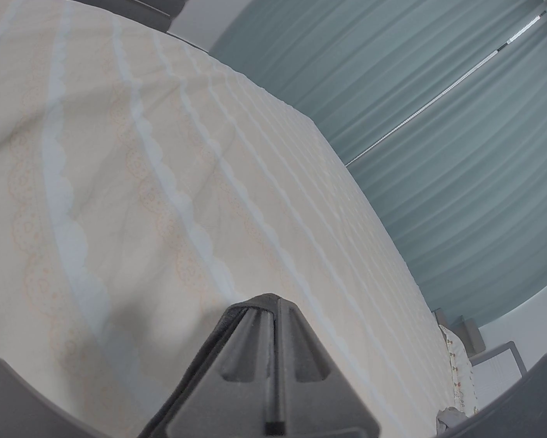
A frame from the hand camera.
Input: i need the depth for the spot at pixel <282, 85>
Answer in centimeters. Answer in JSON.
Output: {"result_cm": 129.0}
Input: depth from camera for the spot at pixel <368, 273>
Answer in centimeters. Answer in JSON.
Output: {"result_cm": 38.7}
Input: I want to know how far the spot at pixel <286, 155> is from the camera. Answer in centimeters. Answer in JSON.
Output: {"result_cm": 37.6}
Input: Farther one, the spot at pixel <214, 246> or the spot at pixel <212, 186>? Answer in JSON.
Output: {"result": "spot at pixel <212, 186>"}
